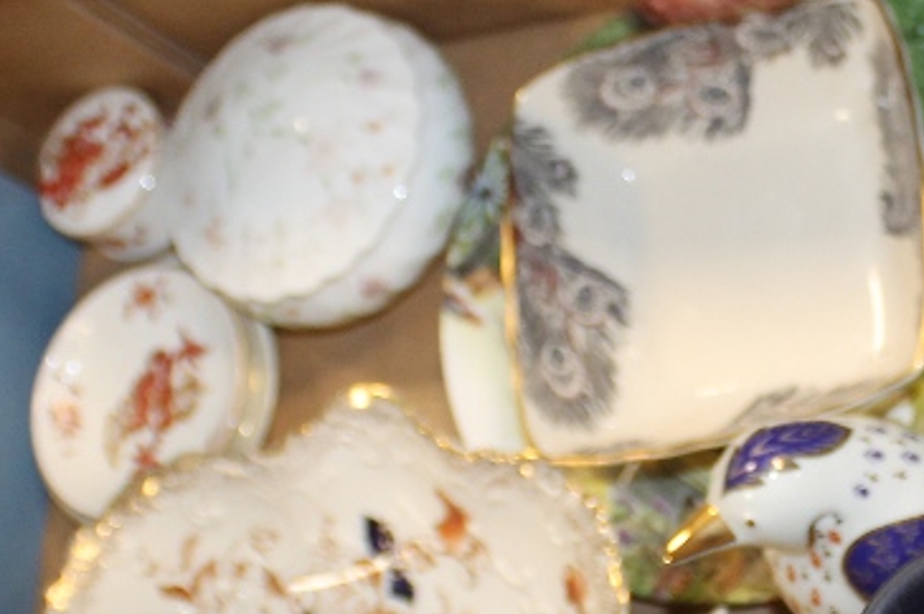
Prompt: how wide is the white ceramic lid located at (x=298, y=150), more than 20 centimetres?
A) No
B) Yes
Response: A

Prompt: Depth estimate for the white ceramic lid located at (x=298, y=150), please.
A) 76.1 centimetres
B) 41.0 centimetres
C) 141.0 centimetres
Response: A

